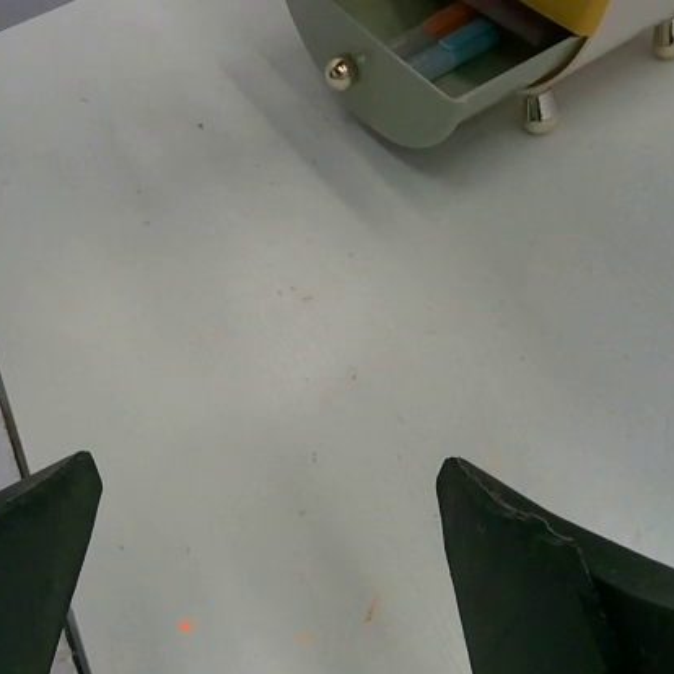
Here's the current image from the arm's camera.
Query: lateral offset of the blue pen near x=464, y=44 from the gripper fingers? (in cm)
Result: The horizontal offset in the image from the tool tip to the blue pen near x=464, y=44 is 12.9 centimeters to the right.
Query: Please say if the shiny round knob near x=342, y=72 is on the left or right of the tool.
Result: With respect to the fingers, the shiny round knob near x=342, y=72 is located on the right.
Query: Would a 20 centimeters advance of the TCP along its approach vector fall short of the blue pen near x=464, y=44?
Result: Yep
